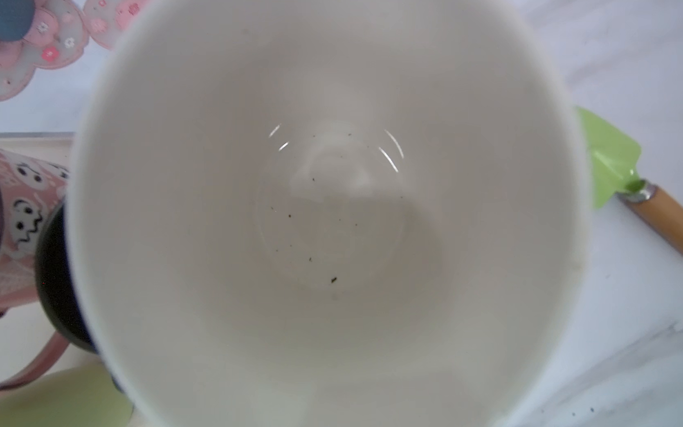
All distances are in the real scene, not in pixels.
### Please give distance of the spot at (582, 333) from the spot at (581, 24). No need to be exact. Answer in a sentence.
The distance separating the spot at (582, 333) and the spot at (581, 24) is roughly 270 millimetres.

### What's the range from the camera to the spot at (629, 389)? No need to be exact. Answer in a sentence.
The distance between the lens and the spot at (629, 389) is 252 millimetres.

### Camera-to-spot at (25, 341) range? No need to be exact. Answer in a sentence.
The distance between the camera and the spot at (25, 341) comes out to 226 millimetres.

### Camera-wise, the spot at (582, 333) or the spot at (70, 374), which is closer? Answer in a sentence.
Of the spot at (70, 374) and the spot at (582, 333), the one nearer the lens is the spot at (70, 374).

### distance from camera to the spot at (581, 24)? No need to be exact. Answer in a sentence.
Measured from the camera, the spot at (581, 24) is 274 millimetres away.

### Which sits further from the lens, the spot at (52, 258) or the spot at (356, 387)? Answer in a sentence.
Of the spot at (356, 387) and the spot at (52, 258), the one with the larger depth is the spot at (52, 258).

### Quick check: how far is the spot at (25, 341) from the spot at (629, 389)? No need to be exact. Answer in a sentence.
The vector from the spot at (25, 341) to the spot at (629, 389) has a length of 524 millimetres.

